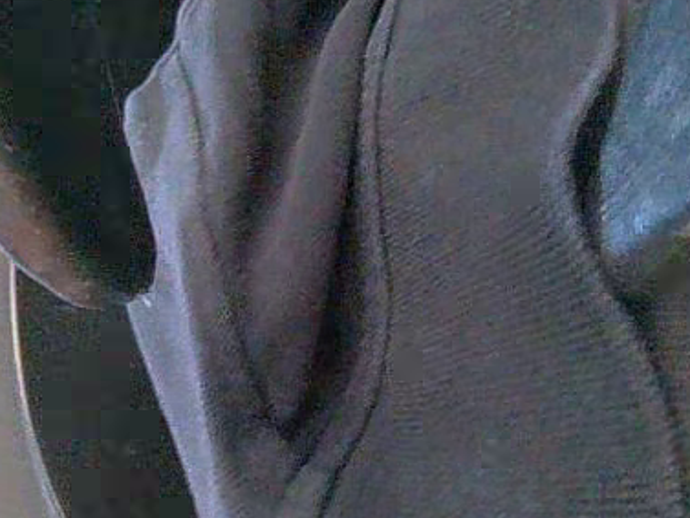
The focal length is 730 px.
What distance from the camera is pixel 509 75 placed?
11.7cm

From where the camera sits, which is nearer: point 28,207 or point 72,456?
point 28,207

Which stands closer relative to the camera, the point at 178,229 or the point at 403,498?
the point at 403,498

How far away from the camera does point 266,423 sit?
107 mm

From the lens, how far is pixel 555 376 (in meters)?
0.09

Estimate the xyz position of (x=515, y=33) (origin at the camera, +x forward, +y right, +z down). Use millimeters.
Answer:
(121, 27, -36)

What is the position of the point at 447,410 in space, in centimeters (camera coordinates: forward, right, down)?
(9.9, 1.4, 2.1)

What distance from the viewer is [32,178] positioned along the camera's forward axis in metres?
0.07

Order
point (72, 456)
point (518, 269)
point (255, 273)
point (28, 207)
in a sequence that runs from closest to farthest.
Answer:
1. point (28, 207)
2. point (518, 269)
3. point (255, 273)
4. point (72, 456)

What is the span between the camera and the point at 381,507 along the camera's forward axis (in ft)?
0.30

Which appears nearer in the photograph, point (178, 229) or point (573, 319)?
point (573, 319)

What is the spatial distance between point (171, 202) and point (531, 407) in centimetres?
8.2

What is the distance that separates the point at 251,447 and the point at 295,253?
0.111 feet

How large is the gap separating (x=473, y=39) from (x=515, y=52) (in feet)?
0.04

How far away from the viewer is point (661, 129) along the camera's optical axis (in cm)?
8.0

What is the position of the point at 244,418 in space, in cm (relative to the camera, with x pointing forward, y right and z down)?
(10.8, -1.5, 2.4)

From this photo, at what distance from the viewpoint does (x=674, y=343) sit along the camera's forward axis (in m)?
0.09

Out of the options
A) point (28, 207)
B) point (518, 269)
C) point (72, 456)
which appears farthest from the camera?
point (72, 456)

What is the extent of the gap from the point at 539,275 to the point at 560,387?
0.59 inches

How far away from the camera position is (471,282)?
105mm

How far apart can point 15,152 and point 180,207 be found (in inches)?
2.78

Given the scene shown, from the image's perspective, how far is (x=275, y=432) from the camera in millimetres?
106

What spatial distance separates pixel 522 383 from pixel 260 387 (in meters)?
0.04
